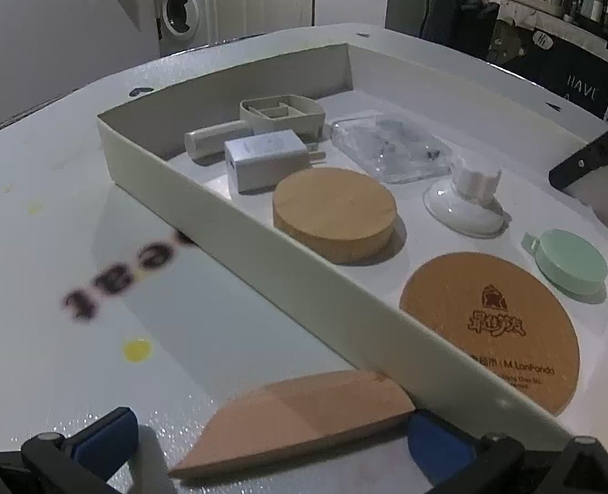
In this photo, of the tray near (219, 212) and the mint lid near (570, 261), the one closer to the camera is the tray.
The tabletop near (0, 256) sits 20.4 cm from the camera.
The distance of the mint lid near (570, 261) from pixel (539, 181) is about 12.5 cm.
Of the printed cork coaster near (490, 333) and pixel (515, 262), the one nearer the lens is the printed cork coaster near (490, 333).
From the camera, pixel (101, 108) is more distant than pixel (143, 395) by 22.3 cm.
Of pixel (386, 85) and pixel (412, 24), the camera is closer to pixel (386, 85).
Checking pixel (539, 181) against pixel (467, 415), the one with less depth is pixel (467, 415).
